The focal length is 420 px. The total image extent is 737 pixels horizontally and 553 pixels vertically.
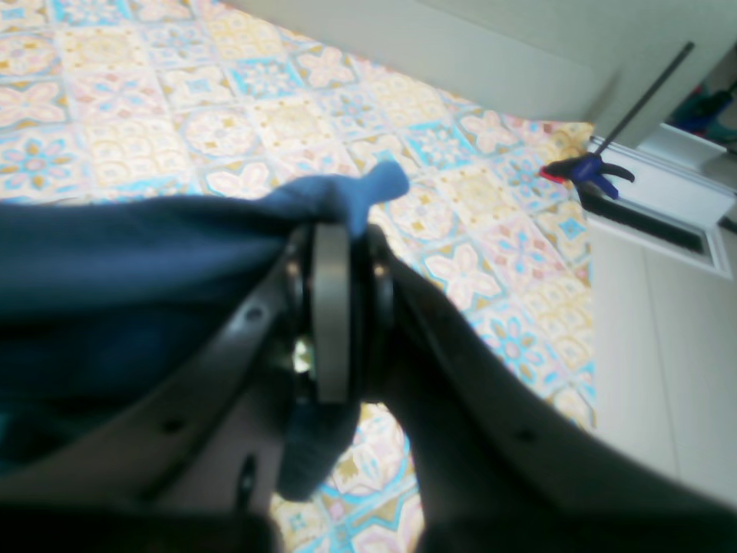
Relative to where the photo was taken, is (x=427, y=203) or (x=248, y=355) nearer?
(x=248, y=355)

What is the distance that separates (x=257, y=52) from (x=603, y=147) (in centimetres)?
47.3

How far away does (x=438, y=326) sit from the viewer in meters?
0.079

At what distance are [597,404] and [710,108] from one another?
574mm

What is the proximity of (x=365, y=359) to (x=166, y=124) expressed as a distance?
1.501ft

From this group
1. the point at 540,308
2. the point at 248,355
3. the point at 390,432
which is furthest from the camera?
the point at 540,308

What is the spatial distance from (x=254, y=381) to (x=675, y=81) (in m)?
0.675

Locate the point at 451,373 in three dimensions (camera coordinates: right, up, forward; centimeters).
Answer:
(1.3, -1.6, 6.8)

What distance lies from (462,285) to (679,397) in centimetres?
24.6

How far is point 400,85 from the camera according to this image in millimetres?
599

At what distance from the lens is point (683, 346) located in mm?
479

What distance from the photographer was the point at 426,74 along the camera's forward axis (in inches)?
23.87

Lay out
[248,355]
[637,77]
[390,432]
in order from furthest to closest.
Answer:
[637,77]
[390,432]
[248,355]

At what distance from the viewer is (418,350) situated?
79mm

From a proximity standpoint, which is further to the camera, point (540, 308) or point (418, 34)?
point (418, 34)

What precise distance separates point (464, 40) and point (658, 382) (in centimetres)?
46.8

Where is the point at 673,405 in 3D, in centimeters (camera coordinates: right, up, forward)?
(30.3, -12.8, 43.3)

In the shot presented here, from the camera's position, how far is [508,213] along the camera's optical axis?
0.520 meters

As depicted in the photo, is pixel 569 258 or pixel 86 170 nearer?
pixel 86 170

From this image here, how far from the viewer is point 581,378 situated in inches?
16.56

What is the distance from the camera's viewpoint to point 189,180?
422 mm

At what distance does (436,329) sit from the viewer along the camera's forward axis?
0.257 ft

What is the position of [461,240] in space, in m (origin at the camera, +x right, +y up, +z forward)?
(0.102, 0.041, 0.477)
